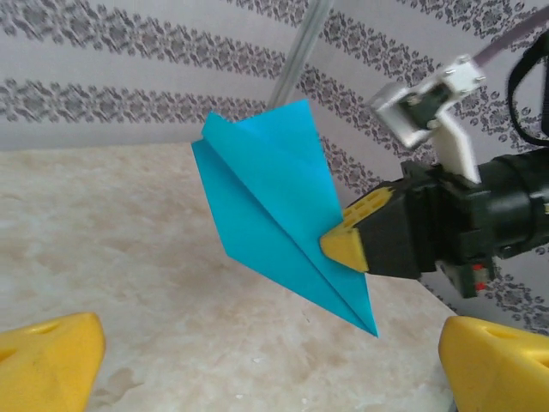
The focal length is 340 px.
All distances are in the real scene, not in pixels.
So how far is the spot at 70,313 from the spot at 418,237? Reply in plain English.
The straight-line distance between the spot at 70,313 and the spot at 418,237 is 37.5 centimeters.

Check whether the distance from the camera to the spot at 103,230 is below 30 centimeters. Reply YES or NO.
NO.

What's the camera depth reading for the spot at 70,313? Reply in plain English.
The range from the camera to the spot at 70,313 is 38.1 centimeters.

So which is further, the spot at 81,299 or the spot at 310,44? Reply in plain English.
From the camera's viewpoint, the farther of the spot at 81,299 and the spot at 310,44 is the spot at 310,44.

